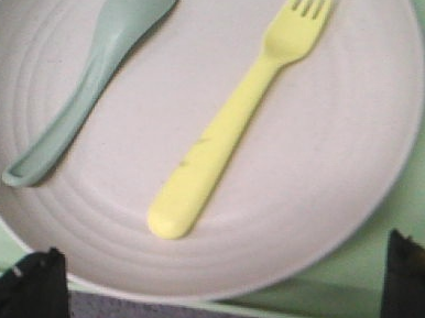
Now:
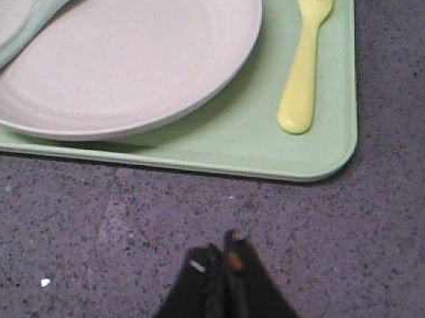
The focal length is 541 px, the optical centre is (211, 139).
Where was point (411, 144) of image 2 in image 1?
out of view
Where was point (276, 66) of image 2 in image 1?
out of view
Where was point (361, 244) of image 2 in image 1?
out of view
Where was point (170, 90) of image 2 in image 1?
[290, 177]
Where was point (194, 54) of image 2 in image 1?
[319, 112]
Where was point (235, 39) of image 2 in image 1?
[380, 88]
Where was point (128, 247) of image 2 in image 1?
out of view
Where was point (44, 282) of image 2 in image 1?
out of view
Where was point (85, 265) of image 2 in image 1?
out of view
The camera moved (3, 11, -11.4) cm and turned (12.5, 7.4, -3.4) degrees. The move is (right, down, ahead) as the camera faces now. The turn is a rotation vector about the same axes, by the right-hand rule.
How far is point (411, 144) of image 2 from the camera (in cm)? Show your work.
Same point in image 1: out of view, so can't triangulate
Depth: about 34.4 cm
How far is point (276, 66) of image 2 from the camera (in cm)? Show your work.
Same point in image 1: out of view, so can't triangulate
Depth: about 38.3 cm
